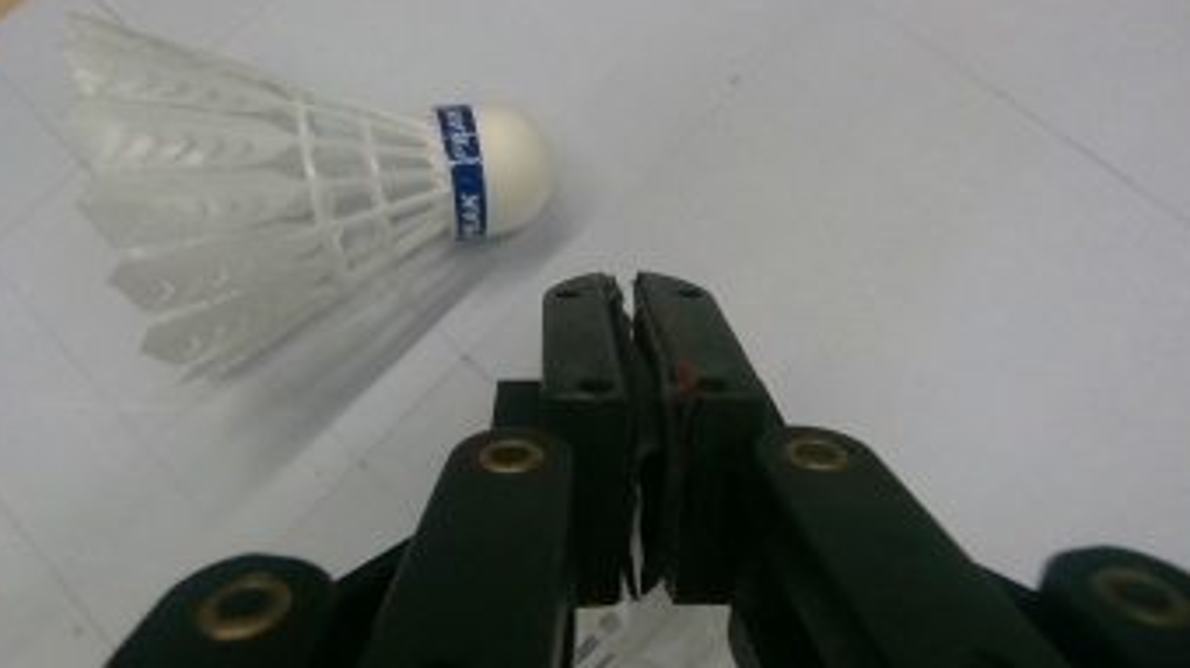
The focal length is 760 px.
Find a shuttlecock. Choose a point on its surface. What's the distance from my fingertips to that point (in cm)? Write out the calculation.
Where the fingertips would meet: pixel (615, 356), depth ≈ 10.8 cm
Shuttlecock: pixel (267, 187), depth ≈ 12.4 cm
Ahead = object depth - fingertip depth = 12.4 - 10.8 = 1.6 cm
Right of the fingertips ≈ -5.6 cm
Down from the fingertips ≈ -2.9 cm
Straight-line distance = sqrt(ahead^2 + right^2 + down^2) = sqrt(1.6^2 + (-5.6)^2 + (-2.9)^2) = 6.5 cm
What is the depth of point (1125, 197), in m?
0.16
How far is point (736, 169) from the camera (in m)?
0.16
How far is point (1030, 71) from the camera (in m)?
0.17
